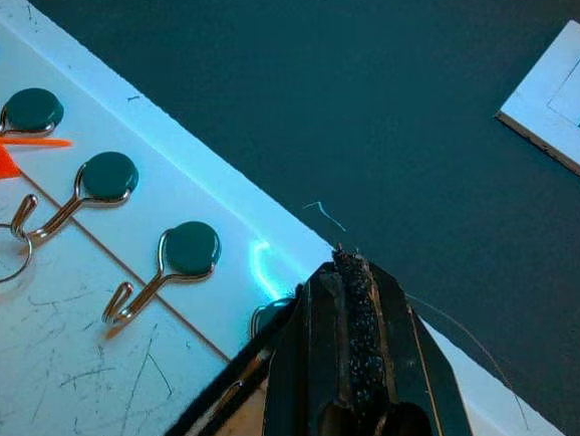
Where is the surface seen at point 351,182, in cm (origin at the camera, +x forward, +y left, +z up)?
(18.2, -2.8, 1.6)

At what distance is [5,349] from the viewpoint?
144 millimetres

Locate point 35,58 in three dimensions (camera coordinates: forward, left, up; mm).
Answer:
(187, 114, 72)

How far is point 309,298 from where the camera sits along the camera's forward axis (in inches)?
3.37

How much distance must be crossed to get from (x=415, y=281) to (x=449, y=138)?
0.247ft

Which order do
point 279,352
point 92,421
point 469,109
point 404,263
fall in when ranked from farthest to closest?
point 469,109, point 404,263, point 92,421, point 279,352

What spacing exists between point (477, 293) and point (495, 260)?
18 millimetres

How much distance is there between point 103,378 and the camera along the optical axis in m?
0.143

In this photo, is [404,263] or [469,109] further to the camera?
[469,109]

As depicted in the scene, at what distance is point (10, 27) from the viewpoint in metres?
0.194

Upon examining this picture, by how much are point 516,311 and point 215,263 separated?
0.398 ft

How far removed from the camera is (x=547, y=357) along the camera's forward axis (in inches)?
6.04

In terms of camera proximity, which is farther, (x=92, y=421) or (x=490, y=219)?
(x=490, y=219)

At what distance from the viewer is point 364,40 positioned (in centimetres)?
21.4

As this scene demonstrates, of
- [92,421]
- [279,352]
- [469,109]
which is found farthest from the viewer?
[469,109]

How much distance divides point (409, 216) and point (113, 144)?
130 mm

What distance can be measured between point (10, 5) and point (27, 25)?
1.6 centimetres

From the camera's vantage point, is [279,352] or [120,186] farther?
[120,186]

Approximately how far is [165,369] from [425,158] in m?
0.142

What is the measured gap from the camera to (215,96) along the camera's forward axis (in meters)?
0.192

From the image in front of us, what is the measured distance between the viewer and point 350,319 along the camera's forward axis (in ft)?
0.258

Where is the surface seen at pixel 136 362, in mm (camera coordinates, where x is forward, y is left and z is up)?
(145, 54, -51)

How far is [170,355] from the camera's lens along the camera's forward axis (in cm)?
14.6
